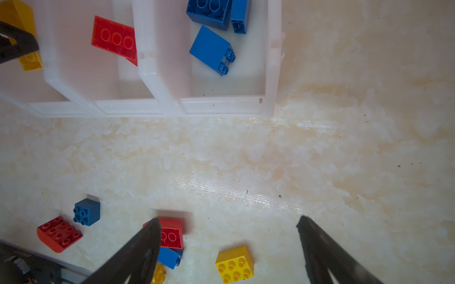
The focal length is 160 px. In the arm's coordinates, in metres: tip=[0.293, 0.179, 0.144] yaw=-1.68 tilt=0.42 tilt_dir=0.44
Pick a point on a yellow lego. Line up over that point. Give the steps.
Yellow lego: at (234, 262)
Going straight down, the gripper lands at: (248, 163)
Gap right in the picture ~ -0.016 m
Gap up in the picture ~ -0.132 m
Picture right, in the arm's axes = (cos(yaw), sin(yaw)) = (cos(-1.68), sin(-1.68)) = (-0.109, -0.994)
Picture up, in the arm's axes = (-sin(yaw), cos(yaw)) = (0.994, -0.109)
Move = gap right * picture right + gap up * picture up = -0.016 * (-0.109, -0.994) + (-0.132) * (0.994, -0.109) = (-0.129, 0.030) m
Target = tip + move = (0.293, 0.179) + (-0.129, 0.030) = (0.164, 0.209) m
Distance to move = sqrt((-0.129)**2 + 0.030**2) = 0.132 m
Lined up to begin with (within 0.02 m)? 0.132 >= 0.02, so no
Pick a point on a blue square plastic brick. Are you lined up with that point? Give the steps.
Blue square plastic brick: at (211, 48)
Going straight down, the gripper lands at: (248, 163)
Gap right in the picture ~ -0.041 m
Gap up in the picture ~ 0.131 m
Picture right, in the arm's axes = (cos(yaw), sin(yaw)) = (cos(-1.68), sin(-1.68)) = (-0.109, -0.994)
Picture up, in the arm's axes = (-sin(yaw), cos(yaw)) = (0.994, -0.109)
Move = gap right * picture right + gap up * picture up = -0.041 * (-0.109, -0.994) + 0.131 * (0.994, -0.109) = (0.135, 0.026) m
Target = tip + move = (0.293, 0.179) + (0.135, 0.026) = (0.428, 0.205) m
Distance to move = sqrt(0.135**2 + 0.026**2) = 0.137 m
Lined up (within 0.02 m)? 0.137 >= 0.02, so no
